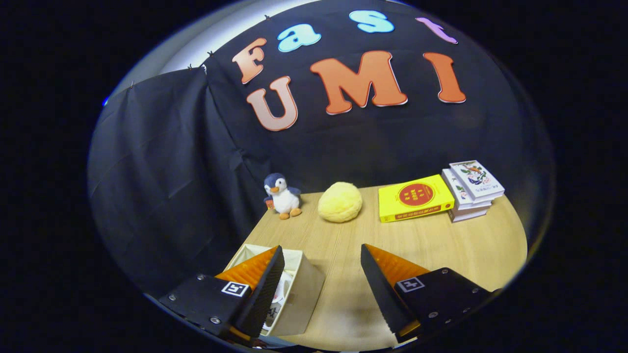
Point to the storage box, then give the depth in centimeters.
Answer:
(306,287), 28.0 centimeters

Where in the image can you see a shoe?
(280, 293)

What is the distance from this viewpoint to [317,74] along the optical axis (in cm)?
57.7

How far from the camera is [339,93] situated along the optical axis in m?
0.612

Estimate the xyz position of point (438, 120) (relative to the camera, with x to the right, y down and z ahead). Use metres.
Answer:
(0.533, -0.321, 0.524)

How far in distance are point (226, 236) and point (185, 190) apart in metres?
0.421

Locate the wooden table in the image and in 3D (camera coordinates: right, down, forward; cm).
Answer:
(417, 240), at (28.4, 19.3, 37.8)

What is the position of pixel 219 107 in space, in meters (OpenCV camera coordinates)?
(-0.673, -0.585, 0.809)

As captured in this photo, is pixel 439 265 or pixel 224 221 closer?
pixel 439 265

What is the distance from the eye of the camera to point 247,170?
3.228 feet

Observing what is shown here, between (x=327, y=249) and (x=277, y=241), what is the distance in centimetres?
22.6

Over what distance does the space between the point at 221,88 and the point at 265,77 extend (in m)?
0.368

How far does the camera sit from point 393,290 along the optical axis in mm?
67

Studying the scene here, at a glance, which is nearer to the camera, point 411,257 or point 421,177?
point 411,257

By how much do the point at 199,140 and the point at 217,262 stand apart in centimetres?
85.7

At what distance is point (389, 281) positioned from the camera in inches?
3.06

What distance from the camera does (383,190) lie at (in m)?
0.575

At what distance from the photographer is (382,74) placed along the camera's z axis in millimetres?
490

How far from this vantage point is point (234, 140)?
92.8 centimetres
